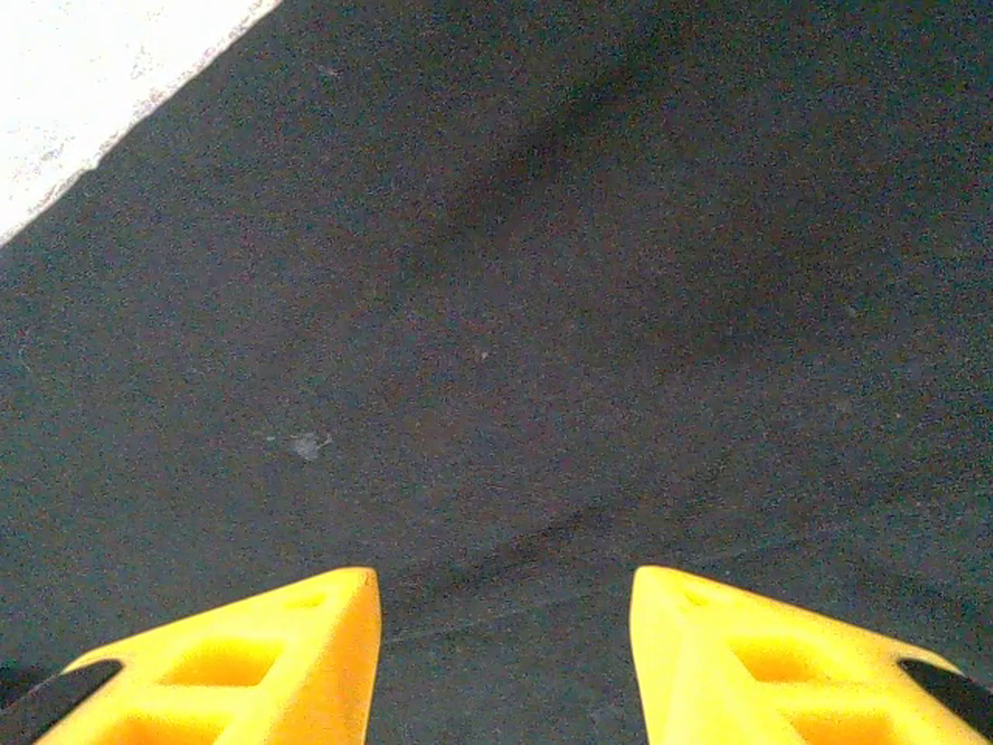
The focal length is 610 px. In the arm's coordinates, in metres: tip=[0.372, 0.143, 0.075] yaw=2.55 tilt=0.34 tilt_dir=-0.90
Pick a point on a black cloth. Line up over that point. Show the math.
Black cloth: pixel (615, 283)
Where the gripper would land: (580, 437)
Gap right in the image ≈ 0.005 m
Gap up in the image ≈ 0.037 m
Image right, in the arm's axes = (cos(yaw), sin(yaw)) = (cos(2.55), sin(2.55)) = (-0.830, 0.558)
Image up, in the arm's axes = (-sin(yaw), cos(yaw)) = (-0.558, -0.830)
Move = gap right × image right + gap up × image up = 0.005 × (-0.830, 0.558) + 0.037 × (-0.558, -0.830) = (-0.025, -0.028) m
New position = tip + move = (0.372, 0.143) + (-0.025, -0.028) = (0.347, 0.115) m
Length of the move = √((-0.025)² + (-0.028)²) = 0.038 m
Already lined up (within 0.02 m)? 0.038 ≥ 0.02, so no
